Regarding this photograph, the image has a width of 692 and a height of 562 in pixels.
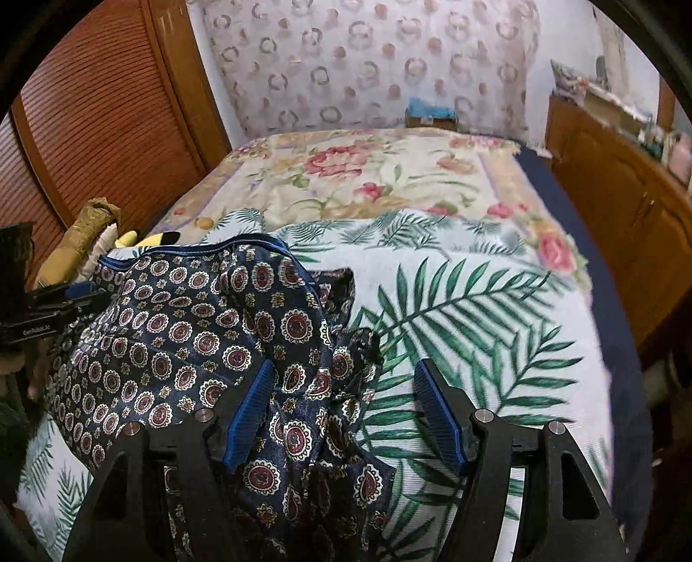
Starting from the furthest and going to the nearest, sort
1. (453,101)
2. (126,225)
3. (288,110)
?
(288,110) → (453,101) → (126,225)

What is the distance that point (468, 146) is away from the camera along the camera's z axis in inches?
35.76

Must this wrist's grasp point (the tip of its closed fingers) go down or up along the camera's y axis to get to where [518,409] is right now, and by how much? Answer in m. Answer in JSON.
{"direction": "down", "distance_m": 0.024}

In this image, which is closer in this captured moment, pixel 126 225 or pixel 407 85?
pixel 126 225

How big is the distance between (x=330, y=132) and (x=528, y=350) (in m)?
1.366

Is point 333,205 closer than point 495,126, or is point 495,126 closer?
point 333,205

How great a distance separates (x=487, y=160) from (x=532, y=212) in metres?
0.341

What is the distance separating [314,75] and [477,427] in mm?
2045

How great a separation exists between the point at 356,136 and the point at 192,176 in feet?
2.566

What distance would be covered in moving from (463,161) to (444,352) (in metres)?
0.939

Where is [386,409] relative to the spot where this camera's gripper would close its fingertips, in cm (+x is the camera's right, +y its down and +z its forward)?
(2.2, 2.1, 0.6)

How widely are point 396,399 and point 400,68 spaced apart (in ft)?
6.293

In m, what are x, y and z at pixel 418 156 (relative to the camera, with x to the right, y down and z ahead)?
(0.283, -0.526, 0.887)

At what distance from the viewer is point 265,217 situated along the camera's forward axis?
71.7cm

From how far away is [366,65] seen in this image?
50.63 inches

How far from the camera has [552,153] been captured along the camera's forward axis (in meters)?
1.204

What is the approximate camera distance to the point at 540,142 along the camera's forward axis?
126.6cm

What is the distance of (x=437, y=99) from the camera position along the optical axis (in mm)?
1345

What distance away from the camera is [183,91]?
0.832 metres

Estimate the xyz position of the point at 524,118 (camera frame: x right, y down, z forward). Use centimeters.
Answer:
(120.3, -118.2, 119.6)

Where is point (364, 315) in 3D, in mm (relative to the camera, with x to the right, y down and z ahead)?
(15, 10, 174)

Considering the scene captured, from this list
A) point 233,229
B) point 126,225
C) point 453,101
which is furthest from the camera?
point 453,101

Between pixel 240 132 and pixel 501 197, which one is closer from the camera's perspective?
pixel 501 197

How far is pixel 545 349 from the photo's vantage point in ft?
0.447

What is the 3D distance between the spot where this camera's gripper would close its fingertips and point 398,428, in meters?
0.041

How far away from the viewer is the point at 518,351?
140 mm

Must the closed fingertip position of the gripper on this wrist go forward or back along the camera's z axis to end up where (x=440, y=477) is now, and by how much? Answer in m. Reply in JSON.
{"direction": "back", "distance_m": 0.024}
